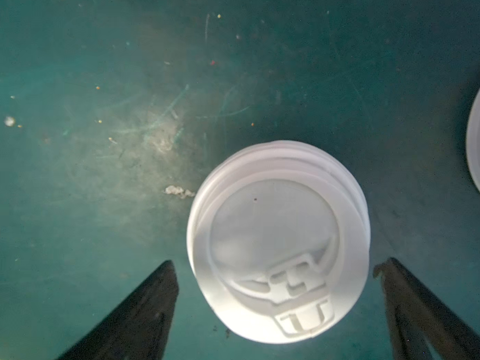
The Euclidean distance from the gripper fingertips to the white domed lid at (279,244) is 0.013 m.
